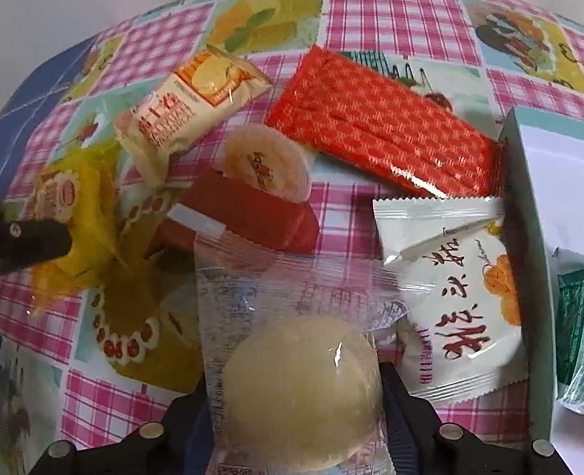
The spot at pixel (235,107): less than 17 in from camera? yes
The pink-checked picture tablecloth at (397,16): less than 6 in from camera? no
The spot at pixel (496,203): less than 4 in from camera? no
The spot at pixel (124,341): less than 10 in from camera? yes
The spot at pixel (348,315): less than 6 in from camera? yes
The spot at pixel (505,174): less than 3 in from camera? no
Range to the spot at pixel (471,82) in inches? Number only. 7.6
